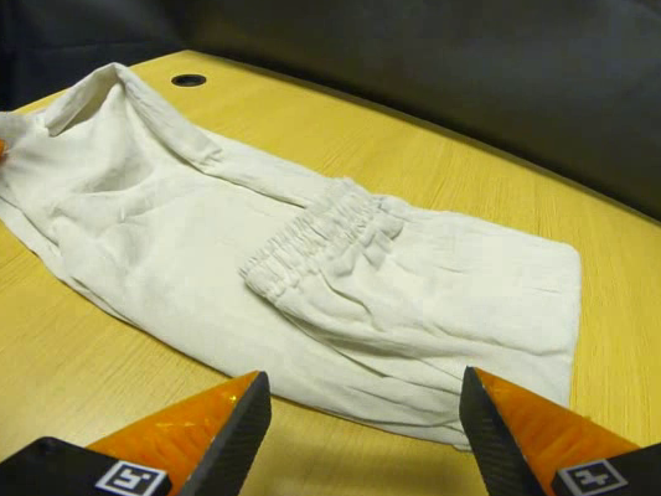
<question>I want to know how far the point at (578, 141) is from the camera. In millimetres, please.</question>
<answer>Its depth is about 489 millimetres.</answer>
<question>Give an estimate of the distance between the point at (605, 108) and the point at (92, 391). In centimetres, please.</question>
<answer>Roughly 67.3 centimetres in a straight line.</answer>
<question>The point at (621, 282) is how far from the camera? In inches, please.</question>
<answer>15.0 inches.</answer>
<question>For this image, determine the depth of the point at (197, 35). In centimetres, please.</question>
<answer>Looks like 57.3 centimetres.</answer>
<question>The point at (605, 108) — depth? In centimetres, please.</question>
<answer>I'd estimate 42.9 centimetres.</answer>
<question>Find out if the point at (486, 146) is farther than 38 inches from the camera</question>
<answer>no</answer>
